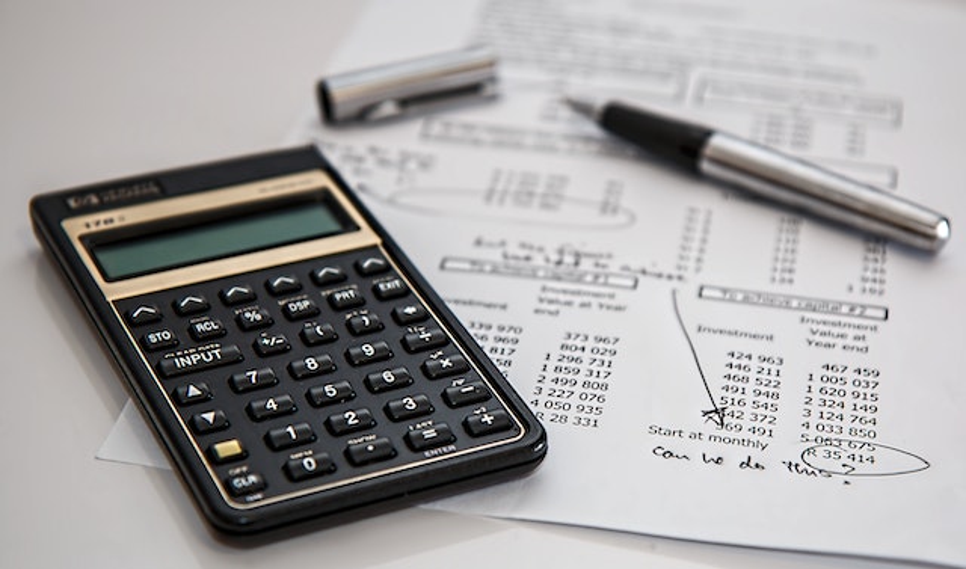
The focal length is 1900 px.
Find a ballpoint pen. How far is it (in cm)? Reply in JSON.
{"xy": [770, 175], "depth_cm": 55.4}
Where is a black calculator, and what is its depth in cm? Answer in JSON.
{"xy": [284, 341], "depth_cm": 47.7}
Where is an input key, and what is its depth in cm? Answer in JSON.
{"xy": [198, 359], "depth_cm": 46.9}
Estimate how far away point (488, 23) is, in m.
0.657
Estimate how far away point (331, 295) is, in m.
0.492
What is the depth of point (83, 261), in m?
0.498
